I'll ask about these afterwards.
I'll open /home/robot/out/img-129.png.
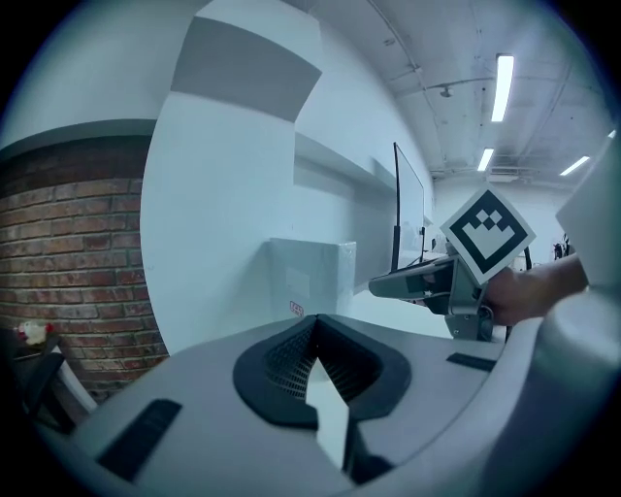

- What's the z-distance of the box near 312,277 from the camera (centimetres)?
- 28.1 cm
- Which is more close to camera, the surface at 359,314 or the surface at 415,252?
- the surface at 359,314
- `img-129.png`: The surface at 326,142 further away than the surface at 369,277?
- nope
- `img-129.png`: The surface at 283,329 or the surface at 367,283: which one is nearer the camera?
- the surface at 283,329
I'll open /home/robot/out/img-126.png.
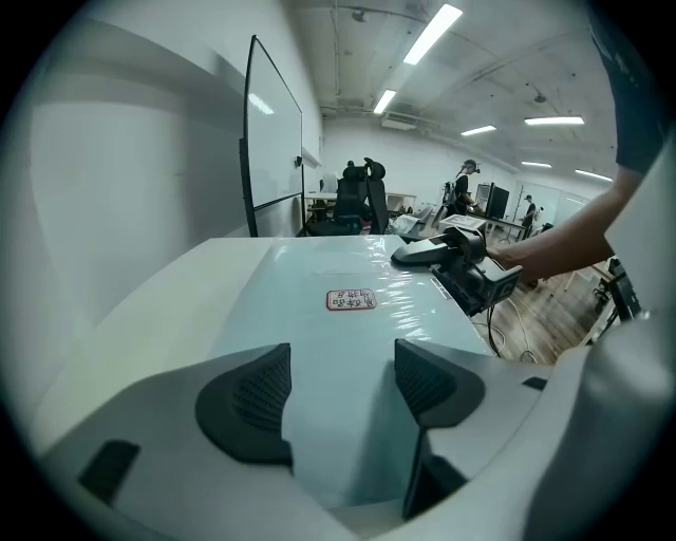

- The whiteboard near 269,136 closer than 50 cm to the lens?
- nope
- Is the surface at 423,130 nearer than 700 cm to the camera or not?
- yep
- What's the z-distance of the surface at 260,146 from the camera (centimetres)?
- 64.6 cm
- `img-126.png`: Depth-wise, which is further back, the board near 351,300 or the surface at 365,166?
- the surface at 365,166
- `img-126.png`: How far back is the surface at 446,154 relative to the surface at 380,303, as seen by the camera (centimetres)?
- 382.0 cm
